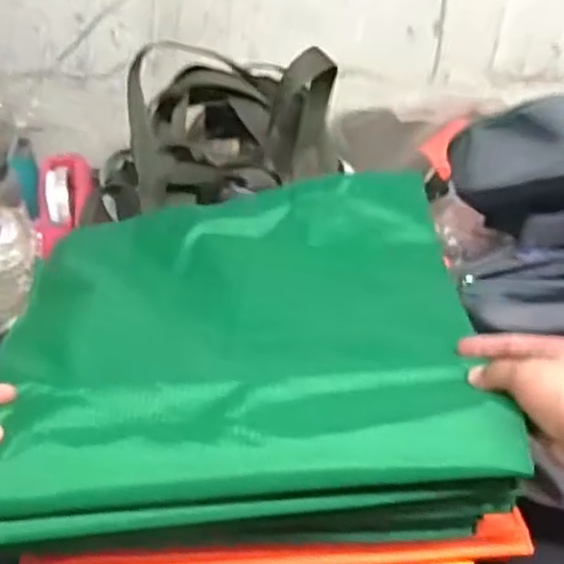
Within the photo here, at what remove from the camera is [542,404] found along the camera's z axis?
433mm

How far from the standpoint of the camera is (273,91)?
73.2 centimetres

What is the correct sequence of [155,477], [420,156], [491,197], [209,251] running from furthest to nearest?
[420,156] > [491,197] > [209,251] > [155,477]

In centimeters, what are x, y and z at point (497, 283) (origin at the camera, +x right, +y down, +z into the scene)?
(17.5, 0.5, 59.1)

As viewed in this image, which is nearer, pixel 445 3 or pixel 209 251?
pixel 209 251

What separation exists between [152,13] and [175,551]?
2.649ft

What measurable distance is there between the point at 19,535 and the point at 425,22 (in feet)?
2.95

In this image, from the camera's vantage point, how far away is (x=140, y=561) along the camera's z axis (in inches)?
21.34

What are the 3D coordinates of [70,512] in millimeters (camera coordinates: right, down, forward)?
(-149, 162, 459)

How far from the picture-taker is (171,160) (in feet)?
2.58

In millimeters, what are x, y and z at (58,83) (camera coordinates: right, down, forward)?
(-345, -295, 1095)

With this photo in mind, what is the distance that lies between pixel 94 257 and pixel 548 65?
757mm

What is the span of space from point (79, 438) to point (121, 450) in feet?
0.10

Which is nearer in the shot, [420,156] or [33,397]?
[33,397]

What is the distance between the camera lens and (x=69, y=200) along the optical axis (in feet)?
2.90

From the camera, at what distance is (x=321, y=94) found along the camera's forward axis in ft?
2.45

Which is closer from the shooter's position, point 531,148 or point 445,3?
point 531,148

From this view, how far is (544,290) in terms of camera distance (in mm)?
574

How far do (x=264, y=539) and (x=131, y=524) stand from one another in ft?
0.38

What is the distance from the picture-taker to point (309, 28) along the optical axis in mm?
1082

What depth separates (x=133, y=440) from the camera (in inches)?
18.58

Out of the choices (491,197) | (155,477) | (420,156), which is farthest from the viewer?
(420,156)

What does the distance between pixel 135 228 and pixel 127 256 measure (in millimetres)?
48
